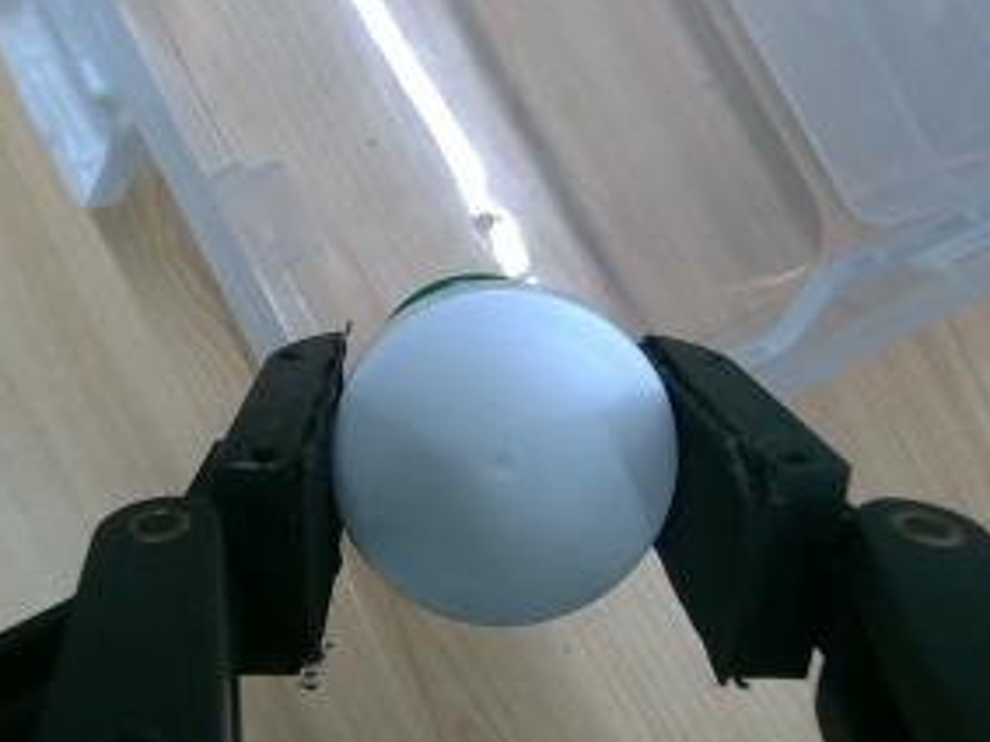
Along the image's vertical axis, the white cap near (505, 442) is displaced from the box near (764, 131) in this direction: down.
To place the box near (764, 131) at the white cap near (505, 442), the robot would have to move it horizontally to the left in the image.
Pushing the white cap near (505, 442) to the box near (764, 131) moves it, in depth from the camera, farther
